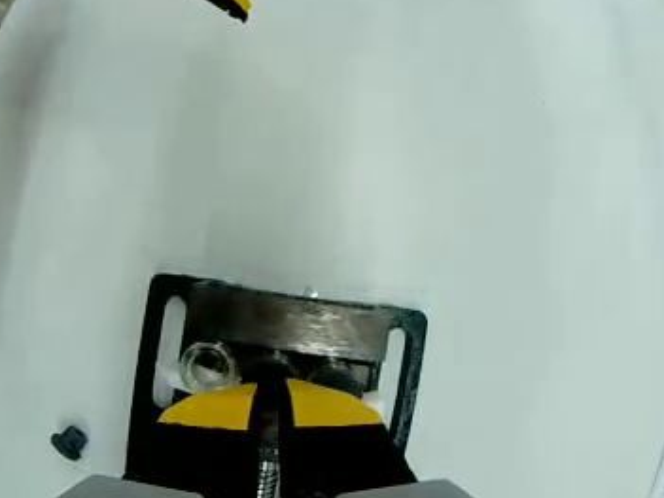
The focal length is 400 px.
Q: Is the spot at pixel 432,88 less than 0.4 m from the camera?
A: Yes
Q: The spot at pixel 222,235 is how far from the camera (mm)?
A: About 195 mm
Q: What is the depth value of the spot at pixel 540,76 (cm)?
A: About 23.6 cm
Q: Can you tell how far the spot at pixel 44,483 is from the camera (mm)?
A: About 161 mm
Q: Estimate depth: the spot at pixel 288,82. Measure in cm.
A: About 21.1 cm
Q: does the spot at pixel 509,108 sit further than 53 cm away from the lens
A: No
